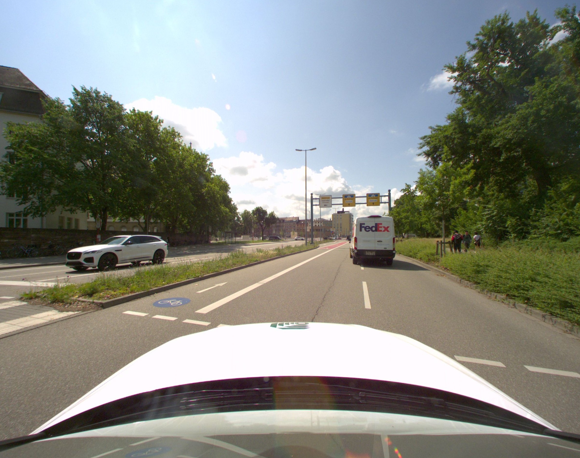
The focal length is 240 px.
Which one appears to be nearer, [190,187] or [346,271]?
[346,271]

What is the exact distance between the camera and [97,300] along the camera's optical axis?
4732 mm

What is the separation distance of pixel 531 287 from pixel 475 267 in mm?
2225

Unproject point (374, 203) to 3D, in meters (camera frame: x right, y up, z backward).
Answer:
(11.60, 3.48, -32.76)

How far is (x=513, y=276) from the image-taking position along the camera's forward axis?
5.37 metres

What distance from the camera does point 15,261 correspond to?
15494 mm

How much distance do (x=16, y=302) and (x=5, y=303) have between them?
16 cm

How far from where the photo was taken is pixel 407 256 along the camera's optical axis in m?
16.4

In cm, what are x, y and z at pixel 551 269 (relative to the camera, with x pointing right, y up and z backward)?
(483, -74, -442)

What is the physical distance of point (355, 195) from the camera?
33450mm

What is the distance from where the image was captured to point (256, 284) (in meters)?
6.99

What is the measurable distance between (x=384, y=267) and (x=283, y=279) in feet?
18.5

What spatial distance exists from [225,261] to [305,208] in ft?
64.7

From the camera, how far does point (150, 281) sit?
20.4ft

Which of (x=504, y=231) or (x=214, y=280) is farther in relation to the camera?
(x=504, y=231)

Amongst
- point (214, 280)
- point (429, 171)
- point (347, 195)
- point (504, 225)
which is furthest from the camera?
point (347, 195)

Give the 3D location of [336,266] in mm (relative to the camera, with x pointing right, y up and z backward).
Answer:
(2253, -1804, -11574)

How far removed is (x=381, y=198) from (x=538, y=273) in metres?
29.2

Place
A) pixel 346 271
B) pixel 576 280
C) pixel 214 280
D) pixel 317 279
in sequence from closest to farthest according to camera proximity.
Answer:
pixel 576 280 < pixel 214 280 < pixel 317 279 < pixel 346 271

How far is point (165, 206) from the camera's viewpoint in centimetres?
3485

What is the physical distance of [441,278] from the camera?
8.31 metres

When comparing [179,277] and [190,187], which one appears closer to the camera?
[179,277]

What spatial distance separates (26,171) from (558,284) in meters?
30.6
